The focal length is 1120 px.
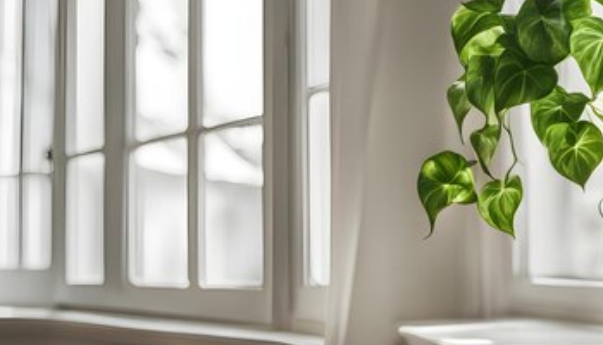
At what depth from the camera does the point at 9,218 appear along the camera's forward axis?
13.7ft

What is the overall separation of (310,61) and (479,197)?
1090 mm

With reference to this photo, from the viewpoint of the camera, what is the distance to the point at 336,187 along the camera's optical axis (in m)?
2.16

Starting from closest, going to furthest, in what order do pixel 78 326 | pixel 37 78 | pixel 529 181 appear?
pixel 529 181, pixel 78 326, pixel 37 78

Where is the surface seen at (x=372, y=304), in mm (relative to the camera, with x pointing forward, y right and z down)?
(2104, 134, 247)

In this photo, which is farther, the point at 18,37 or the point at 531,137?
the point at 18,37

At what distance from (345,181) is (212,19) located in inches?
45.1

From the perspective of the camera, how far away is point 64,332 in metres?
3.63

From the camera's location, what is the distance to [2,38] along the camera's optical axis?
4.21 meters

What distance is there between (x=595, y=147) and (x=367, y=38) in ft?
2.59

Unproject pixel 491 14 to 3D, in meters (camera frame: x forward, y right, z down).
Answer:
(1.59, 0.27, -0.23)

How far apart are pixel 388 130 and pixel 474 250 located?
0.29m

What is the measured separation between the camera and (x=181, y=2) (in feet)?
11.0

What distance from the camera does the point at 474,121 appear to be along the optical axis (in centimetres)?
211

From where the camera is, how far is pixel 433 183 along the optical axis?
177 cm

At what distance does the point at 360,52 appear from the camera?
2139 millimetres

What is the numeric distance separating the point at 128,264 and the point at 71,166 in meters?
0.55

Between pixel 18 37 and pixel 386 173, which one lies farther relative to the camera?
pixel 18 37

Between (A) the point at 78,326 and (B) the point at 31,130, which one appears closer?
(A) the point at 78,326

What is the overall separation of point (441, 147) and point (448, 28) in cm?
23

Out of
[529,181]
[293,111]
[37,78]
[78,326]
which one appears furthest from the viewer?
[37,78]

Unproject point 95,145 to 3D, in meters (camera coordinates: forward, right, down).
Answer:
(3.81, -0.68, -0.09)

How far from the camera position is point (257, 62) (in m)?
2.97
